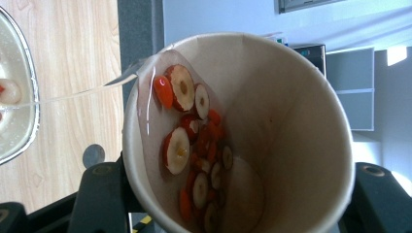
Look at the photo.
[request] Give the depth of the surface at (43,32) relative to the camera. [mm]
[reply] The distance between the lens and the surface at (43,32) is 324 millimetres.
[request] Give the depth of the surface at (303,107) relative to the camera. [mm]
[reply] The distance between the lens and the surface at (303,107) is 87 millimetres.
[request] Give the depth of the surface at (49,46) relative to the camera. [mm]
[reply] The distance between the lens and the surface at (49,46) is 332 millimetres.
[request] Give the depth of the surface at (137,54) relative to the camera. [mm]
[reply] The distance between the lens and the surface at (137,54) is 1424 millimetres.
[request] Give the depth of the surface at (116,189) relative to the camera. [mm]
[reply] The distance between the lens and the surface at (116,189) is 61 millimetres.
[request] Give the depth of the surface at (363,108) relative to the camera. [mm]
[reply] The distance between the lens and the surface at (363,108) is 1780 millimetres.
